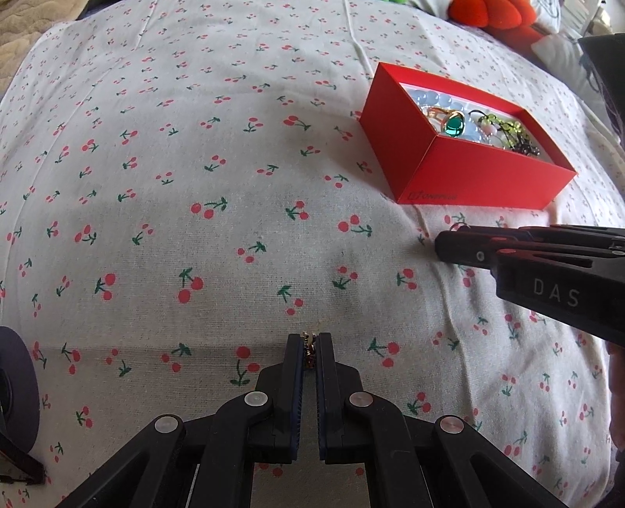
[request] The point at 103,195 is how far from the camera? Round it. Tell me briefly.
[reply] About 14 cm.
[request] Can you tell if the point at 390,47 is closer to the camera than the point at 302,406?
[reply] no
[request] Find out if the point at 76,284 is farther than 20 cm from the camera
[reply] no
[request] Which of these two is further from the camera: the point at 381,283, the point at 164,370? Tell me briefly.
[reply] the point at 381,283
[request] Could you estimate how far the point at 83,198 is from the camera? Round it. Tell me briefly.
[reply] It's roughly 14 cm from the lens.
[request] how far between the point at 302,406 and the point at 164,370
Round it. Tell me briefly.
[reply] I'd say 6 cm.
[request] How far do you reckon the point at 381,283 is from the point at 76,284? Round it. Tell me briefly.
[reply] Close to 17 cm.
